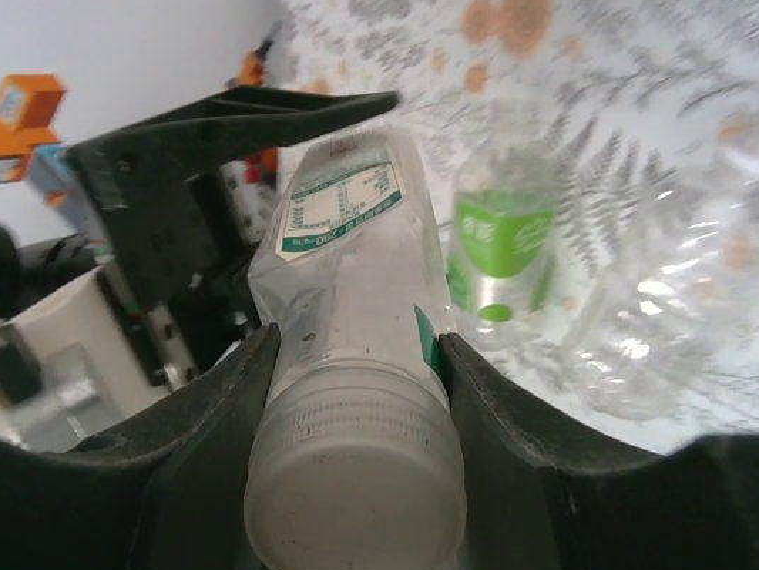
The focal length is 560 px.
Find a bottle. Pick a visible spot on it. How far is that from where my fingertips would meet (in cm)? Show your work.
Where the fingertips would meet: at (359, 340), depth ≈ 14.9 cm
Bottle: at (513, 207), depth ≈ 34.5 cm
Forward = object depth − fingertip depth = 34.5 − 14.9 = 19.6 cm
Right of the fingertips ≈ 9.2 cm
Down from the fingertips ≈ -5.7 cm
Distance = √(forward² + right² + down²) = √(19.6² + 9.2² + (-5.7)²) = 22.4 cm
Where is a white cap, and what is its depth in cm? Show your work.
Position in the image: (355, 499)
Opposite edges: (248, 483), (463, 483)
Span in pixels = 463 − 248 = 215 px
Real span ≈ 3.8 cm
Distance from the camera = focal length × real span ÷ span in pixels = 560 × 3.8 ÷ 215 = 9.9 cm
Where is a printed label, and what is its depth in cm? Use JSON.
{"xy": [349, 193], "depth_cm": 19.5}
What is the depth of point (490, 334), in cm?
37.6
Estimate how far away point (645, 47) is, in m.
0.297
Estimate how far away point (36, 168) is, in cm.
63.0
